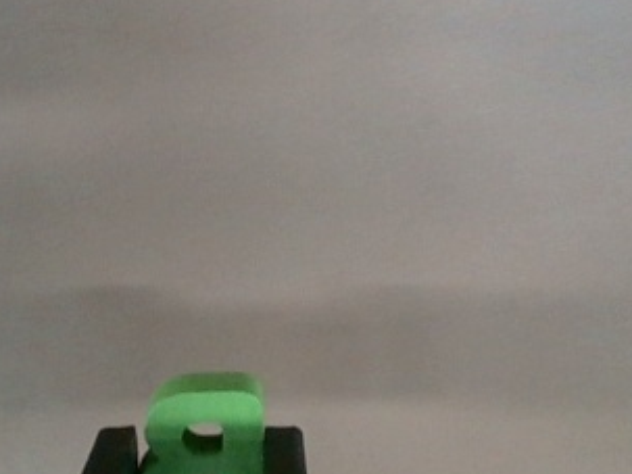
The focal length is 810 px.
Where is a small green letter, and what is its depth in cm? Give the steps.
Pixel: (199, 441)
Edges: (147, 455), (262, 458)
Size in pixels = sqrt((262 - 147)**2 + (458 - 455)**2) = 115 px
True size ~ 2.1 cm
Depth = focal length * true size / size in pixels = 810 * 2.1 / 115 = 14.8 cm
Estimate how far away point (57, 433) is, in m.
0.229
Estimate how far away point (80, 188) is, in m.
0.206
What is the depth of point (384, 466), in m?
0.230
